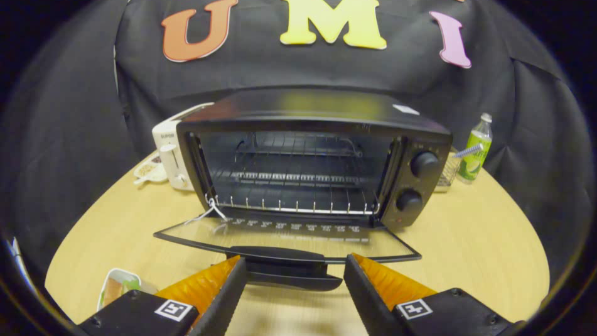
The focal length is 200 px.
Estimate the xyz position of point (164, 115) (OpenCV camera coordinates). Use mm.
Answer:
(-506, -239, 616)

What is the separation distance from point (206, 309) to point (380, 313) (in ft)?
0.28

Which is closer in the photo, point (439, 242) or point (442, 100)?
point (439, 242)

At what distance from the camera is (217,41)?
1.676ft

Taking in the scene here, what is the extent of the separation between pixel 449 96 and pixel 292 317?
898 millimetres

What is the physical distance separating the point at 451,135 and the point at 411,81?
53.6 centimetres

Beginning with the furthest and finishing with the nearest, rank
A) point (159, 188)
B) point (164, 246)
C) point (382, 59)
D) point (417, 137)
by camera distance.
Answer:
point (382, 59) → point (159, 188) → point (164, 246) → point (417, 137)

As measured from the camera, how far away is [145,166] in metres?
0.44

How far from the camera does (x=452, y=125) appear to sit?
63.0 centimetres

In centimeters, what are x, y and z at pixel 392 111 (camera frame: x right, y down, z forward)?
(13.0, -9.2, 24.9)

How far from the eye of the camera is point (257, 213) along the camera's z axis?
1.025ft

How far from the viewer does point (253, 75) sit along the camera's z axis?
57.9 cm

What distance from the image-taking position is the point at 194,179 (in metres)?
0.26

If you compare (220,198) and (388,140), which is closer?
(388,140)

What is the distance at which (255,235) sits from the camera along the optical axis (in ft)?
0.93

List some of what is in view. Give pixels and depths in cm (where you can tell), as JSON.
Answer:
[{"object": "table", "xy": [480, 252]}, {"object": "oven", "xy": [316, 158]}, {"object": "door handle", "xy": [285, 264], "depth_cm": 14.1}]

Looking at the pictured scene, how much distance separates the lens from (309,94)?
342 millimetres

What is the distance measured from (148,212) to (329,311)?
0.38m
